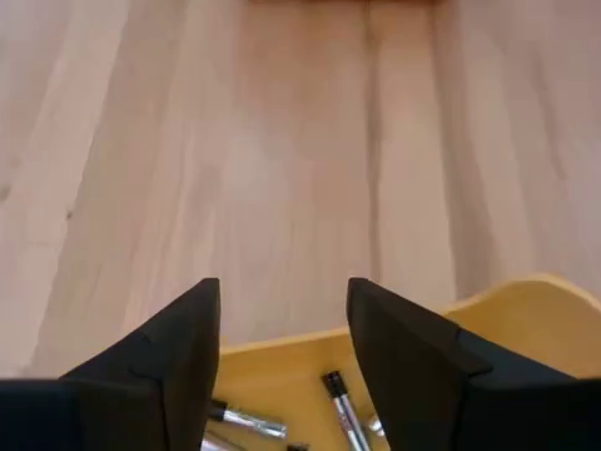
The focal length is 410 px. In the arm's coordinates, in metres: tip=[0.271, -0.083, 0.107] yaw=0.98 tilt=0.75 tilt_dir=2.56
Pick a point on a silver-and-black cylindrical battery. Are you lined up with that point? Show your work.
Silver-and-black cylindrical battery: at (332, 380)
Going straight down, the gripper lands at: (277, 340)
Offset right in the image ≈ 0.029 m
Offset up in the image ≈ -0.016 m
Image right, in the arm's axes = (cos(yaw), sin(yaw)) = (cos(0.98), sin(0.98)) = (0.557, 0.830)
Image up, in the arm's axes = (-sin(yaw), cos(yaw)) = (-0.830, 0.557)
Move = offset right × image right + offset up × image up = 0.029 × (0.557, 0.830) + (-0.016) × (-0.830, 0.557) = (0.029, 0.015) m
Goal = tip + move = (0.271, -0.083) + (0.029, 0.015) = (0.300, -0.068) m
Length of the move = √(0.029² + 0.015²) = 0.033 m
Lined up (within 0.02 m)? 0.033 ≥ 0.02, so no
